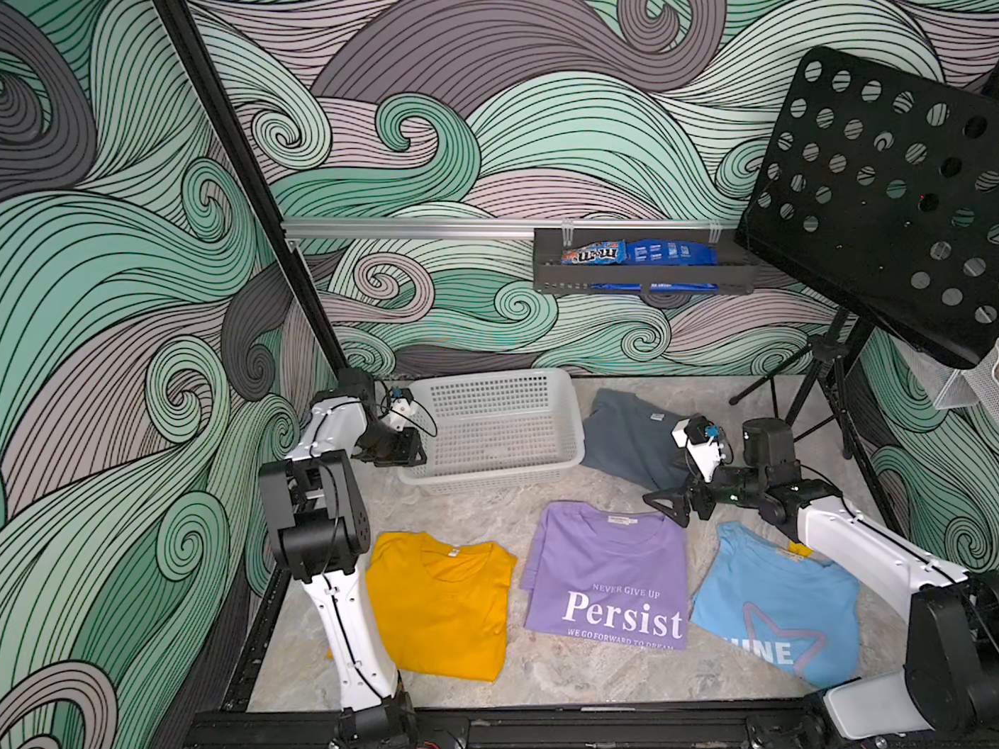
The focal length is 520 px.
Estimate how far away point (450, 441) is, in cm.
111.0
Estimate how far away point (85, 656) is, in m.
0.599
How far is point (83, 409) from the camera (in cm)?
59.6
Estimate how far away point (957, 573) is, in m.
0.475
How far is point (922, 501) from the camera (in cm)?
98.5
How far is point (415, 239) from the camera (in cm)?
100.8
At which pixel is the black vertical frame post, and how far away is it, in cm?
(208, 69), 76.5 cm
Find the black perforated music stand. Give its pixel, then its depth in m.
(900, 198), 0.660 m
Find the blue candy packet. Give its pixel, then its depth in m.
(659, 252), 0.936 m
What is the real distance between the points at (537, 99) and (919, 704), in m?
0.933
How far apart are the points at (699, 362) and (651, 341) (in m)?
0.137
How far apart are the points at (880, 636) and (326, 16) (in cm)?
129.2
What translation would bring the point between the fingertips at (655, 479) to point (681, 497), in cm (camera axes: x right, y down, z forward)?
2.1, 1.5, -10.3
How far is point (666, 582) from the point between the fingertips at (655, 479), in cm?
19.7
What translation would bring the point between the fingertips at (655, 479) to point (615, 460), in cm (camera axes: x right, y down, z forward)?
-5.0, -1.5, 20.3
